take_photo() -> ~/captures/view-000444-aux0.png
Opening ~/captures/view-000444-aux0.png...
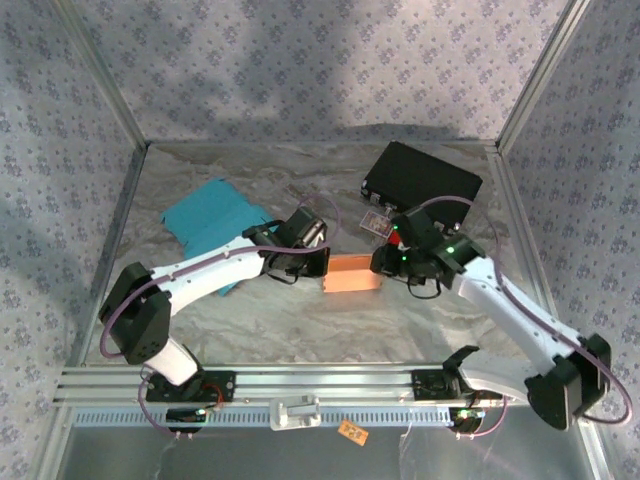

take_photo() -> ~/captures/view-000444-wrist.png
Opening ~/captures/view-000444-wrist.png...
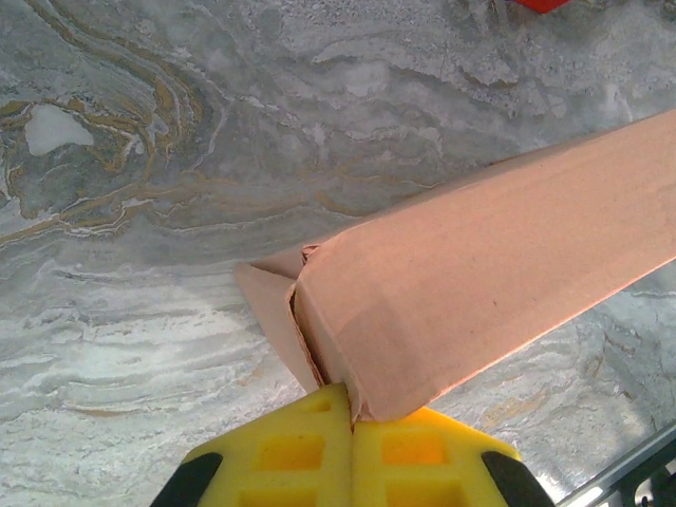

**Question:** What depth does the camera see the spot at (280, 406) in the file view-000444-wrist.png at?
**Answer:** 197 mm.

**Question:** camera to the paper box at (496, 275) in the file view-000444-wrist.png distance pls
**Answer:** 92 mm.

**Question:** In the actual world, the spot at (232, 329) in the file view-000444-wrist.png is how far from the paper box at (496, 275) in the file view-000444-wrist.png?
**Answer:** 129 mm.

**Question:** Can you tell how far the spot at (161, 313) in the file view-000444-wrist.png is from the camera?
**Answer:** 174 mm.

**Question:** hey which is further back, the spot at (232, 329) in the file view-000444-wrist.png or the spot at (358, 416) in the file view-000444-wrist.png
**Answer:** The spot at (232, 329) in the file view-000444-wrist.png.

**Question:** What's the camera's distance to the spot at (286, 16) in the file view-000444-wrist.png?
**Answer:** 182 mm.

